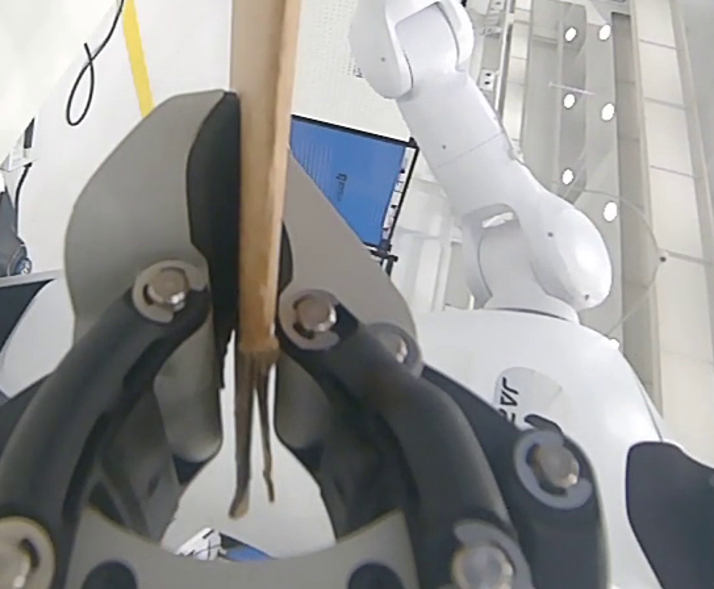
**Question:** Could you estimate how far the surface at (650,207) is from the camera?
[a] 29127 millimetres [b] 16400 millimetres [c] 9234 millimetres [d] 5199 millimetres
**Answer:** d

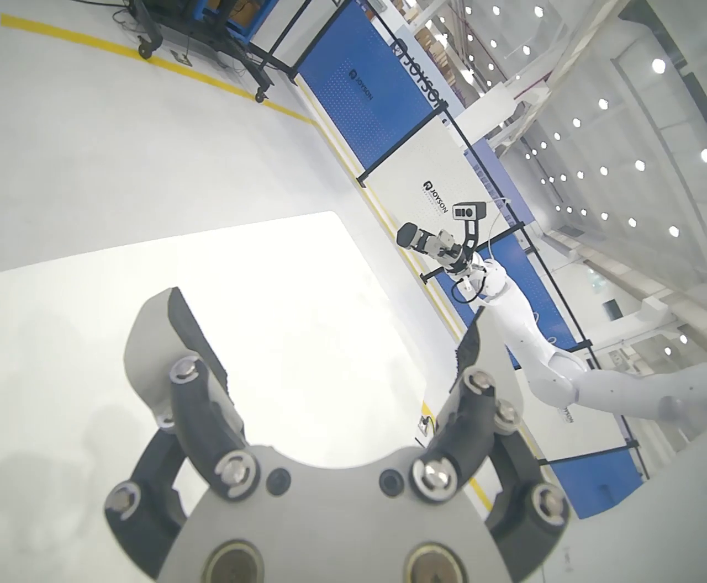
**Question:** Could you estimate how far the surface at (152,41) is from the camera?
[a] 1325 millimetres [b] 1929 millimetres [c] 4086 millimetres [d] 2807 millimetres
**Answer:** a

